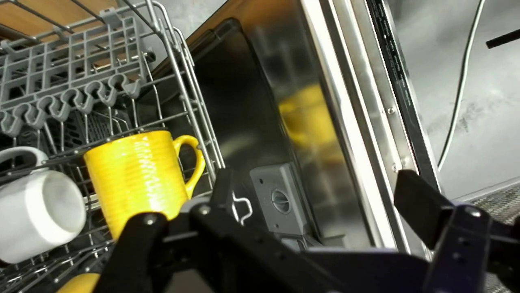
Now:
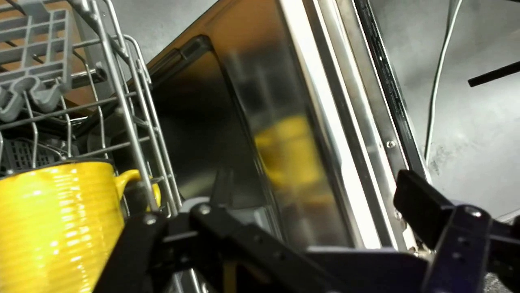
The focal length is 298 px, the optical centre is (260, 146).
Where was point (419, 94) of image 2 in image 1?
[452, 49]
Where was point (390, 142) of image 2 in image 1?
[390, 109]
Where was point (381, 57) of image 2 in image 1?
[385, 35]
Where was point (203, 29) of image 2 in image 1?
[233, 12]
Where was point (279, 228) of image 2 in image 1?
[301, 181]
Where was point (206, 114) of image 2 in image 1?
[238, 86]
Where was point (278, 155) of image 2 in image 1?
[299, 119]
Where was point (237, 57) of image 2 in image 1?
[262, 36]
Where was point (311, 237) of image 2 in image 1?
[329, 188]
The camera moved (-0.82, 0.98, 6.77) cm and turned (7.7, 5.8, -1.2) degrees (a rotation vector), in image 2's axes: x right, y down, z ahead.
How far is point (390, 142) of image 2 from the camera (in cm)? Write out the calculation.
Match in image 1: (390, 109)
Lens distortion: small
Without the rotation = (390, 109) rotated by (-7.7, -5.8, 1.2) degrees = (355, 152)
Shift in x = 355 - 390 = -35 px
Pixels from centre = 355 - 260 = 95 px
Depth = (focal length * move right - pixels from centre * move ahead) / shift = (298 * (-0.82) - 95 * 6.77) / (-35) = (-244.36 - 643.15) / (-35) = -887.51 / (-35) = 25.4 cm
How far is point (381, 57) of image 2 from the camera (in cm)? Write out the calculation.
Match in image 1: (385, 35)
Lens distortion: small
Without the rotation = (385, 35) rotated by (-7.7, -5.8, 1.2) degrees = (349, 84)
Shift in x = 349 - 381 = -32 px
Pixels from centre = 349 - 260 = 89 px
Depth = (focal length * move right - pixels from centre * move ahead) / shift = (298 * (-0.82) - 89 * 6.77) / (-32) = (-244.36 - 602.53) / (-32) = -846.89 / (-32) = 26.5 cm
